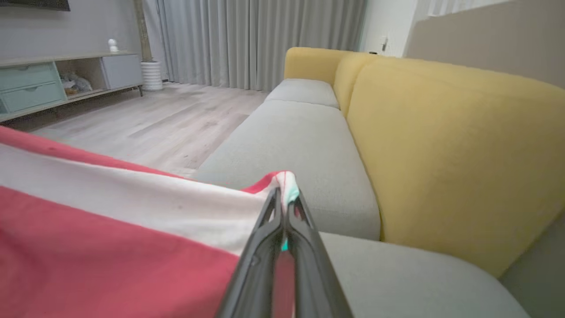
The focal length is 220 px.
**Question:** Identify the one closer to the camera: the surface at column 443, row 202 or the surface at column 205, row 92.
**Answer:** The closer one is the surface at column 443, row 202.

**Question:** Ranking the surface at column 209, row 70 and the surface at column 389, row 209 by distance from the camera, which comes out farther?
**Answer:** The surface at column 209, row 70 is further.

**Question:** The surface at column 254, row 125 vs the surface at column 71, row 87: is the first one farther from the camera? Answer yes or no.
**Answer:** No.

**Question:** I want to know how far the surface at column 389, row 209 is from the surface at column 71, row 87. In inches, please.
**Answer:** About 110.3 inches apart.

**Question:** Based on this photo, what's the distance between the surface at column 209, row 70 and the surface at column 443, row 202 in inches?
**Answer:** About 149.2 inches apart.

